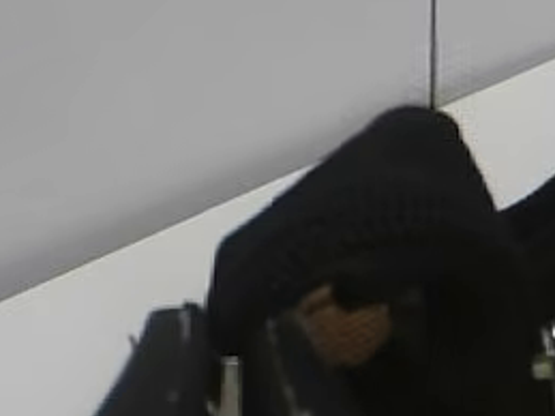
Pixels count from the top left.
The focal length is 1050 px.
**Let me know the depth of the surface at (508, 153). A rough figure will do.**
570 millimetres

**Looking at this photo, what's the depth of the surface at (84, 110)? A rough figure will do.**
490 millimetres

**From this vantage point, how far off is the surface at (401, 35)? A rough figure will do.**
586 millimetres

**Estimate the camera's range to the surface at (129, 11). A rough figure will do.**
477 millimetres

